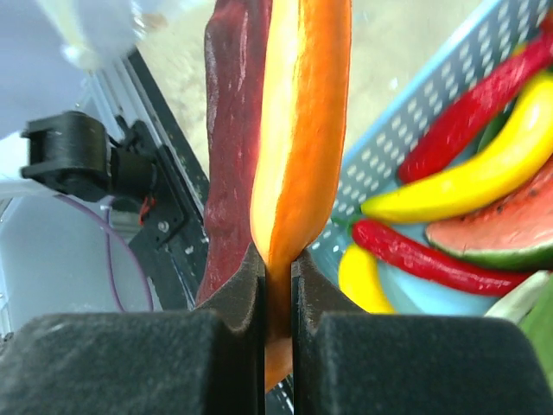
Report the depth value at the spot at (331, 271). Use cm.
30.7 cm
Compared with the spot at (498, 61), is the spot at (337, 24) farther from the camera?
No
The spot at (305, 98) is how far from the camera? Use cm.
10.3 cm
